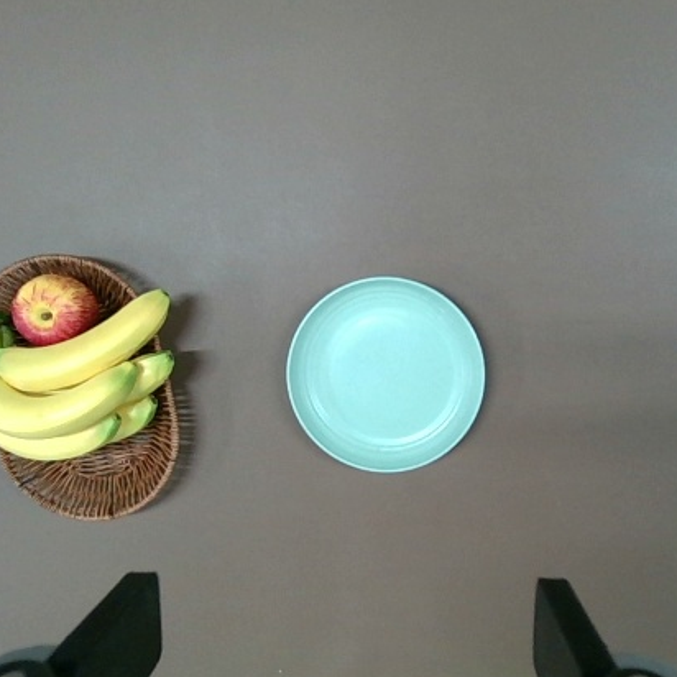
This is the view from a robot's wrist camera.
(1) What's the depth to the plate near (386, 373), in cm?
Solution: Approx. 65.9cm.
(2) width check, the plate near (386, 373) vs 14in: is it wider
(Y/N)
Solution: N.
